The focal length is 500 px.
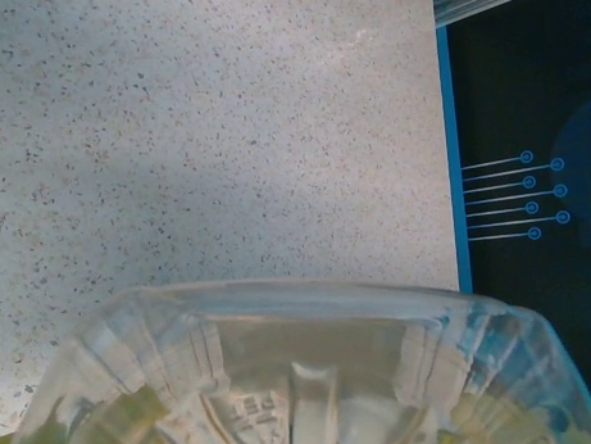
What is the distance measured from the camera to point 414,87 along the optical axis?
66.0 cm

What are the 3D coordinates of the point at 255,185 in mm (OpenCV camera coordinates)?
(-33, -30, 413)

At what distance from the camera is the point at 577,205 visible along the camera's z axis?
665 mm

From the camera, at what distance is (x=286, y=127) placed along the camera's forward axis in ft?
1.479

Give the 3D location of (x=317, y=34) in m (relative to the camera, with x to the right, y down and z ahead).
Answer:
(0.022, -0.188, 0.505)

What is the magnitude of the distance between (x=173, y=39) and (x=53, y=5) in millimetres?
87

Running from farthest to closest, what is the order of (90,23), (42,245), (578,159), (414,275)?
(578,159)
(414,275)
(90,23)
(42,245)

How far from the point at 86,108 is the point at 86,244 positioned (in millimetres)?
83

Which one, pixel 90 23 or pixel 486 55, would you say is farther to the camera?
pixel 486 55

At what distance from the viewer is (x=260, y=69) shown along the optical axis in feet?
1.425

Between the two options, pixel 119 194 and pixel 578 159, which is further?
pixel 578 159

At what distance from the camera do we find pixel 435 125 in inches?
27.41

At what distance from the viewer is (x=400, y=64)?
2.096 ft

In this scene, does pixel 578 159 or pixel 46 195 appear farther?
pixel 578 159

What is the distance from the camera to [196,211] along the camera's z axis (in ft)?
1.190

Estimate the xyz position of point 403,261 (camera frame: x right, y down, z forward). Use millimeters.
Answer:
(126, 46, 583)

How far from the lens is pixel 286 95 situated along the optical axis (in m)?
0.456

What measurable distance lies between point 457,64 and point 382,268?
1.342 ft

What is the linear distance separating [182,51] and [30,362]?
0.769 ft

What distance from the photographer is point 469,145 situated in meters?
0.764

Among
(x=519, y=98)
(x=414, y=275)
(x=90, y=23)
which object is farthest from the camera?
(x=519, y=98)

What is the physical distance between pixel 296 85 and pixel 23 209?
0.904 feet

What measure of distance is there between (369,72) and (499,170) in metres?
0.281
